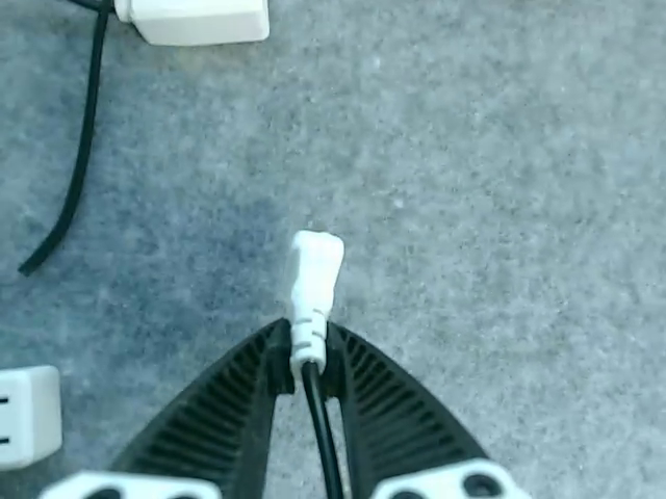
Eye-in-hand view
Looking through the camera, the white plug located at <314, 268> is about 13.2 centimetres away.
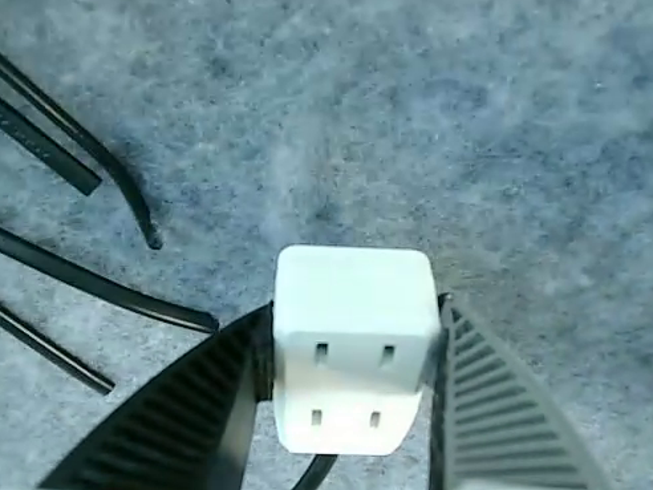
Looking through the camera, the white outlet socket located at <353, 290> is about 12.4 centimetres away.
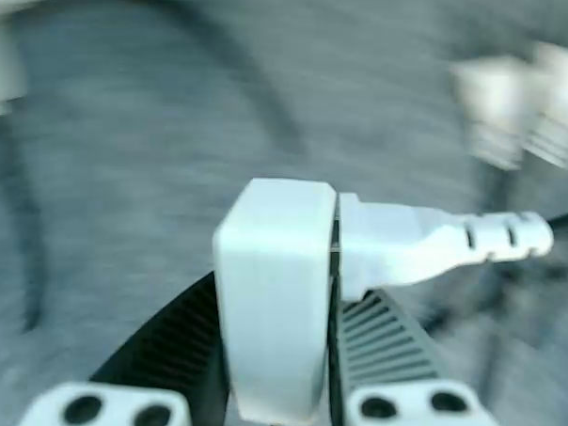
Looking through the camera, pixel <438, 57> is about 17.1 centimetres away.
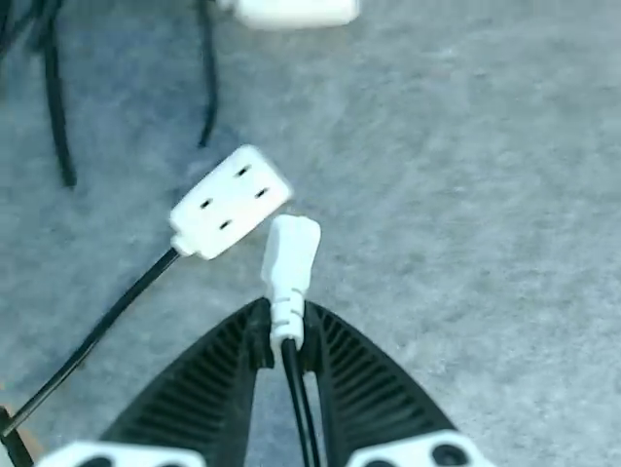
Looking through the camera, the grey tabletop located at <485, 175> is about 20.8 centimetres away.
